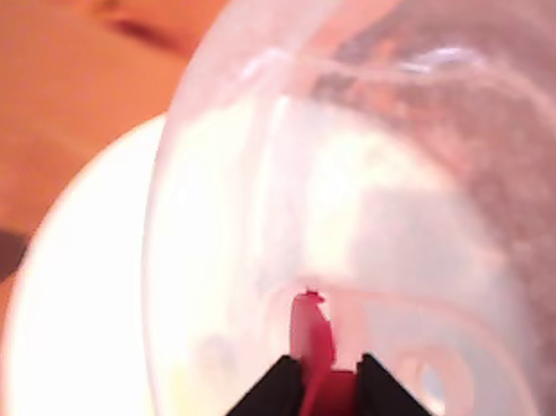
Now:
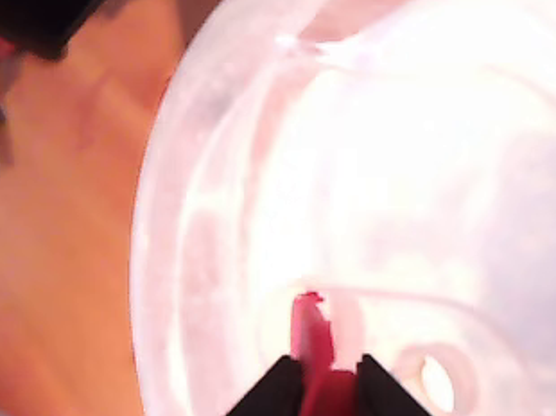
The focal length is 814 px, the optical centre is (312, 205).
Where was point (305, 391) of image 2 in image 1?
on the gripper
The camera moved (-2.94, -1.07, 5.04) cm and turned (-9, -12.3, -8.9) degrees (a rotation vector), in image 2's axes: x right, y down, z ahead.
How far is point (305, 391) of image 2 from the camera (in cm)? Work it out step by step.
Match in image 1: it moves with the camera, so can't triangulate
Depth by eye: about 11.8 cm
